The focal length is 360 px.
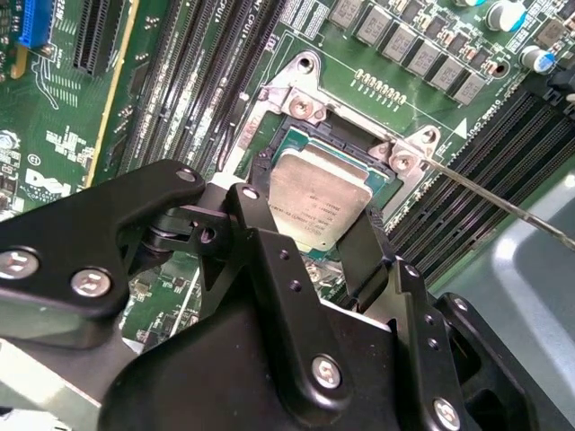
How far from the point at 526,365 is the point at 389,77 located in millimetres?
121

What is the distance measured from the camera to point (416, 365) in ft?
0.253

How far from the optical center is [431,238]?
16.7 cm

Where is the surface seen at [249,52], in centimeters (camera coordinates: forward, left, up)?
(12.3, 1.3, 5.6)

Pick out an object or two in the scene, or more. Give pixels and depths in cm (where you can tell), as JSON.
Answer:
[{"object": "cpu", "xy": [317, 199], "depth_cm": 14.7}, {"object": "thin locking lever", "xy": [503, 206]}]

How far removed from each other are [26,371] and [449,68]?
0.455 feet

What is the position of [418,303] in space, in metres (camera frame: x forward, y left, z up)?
(0.100, -0.037, -0.026)

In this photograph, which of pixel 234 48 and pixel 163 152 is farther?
pixel 163 152

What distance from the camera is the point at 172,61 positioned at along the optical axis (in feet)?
0.408

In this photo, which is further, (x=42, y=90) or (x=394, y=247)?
(x=394, y=247)

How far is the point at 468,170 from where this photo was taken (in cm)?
14.6

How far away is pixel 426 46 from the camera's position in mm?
117

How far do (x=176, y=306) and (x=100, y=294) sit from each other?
0.146 m

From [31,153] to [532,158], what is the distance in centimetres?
20.6

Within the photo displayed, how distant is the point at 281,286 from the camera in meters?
0.076

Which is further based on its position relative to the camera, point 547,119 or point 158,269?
point 158,269

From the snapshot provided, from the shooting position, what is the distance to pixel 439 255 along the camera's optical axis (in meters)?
0.173

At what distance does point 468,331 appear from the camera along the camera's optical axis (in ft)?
0.343
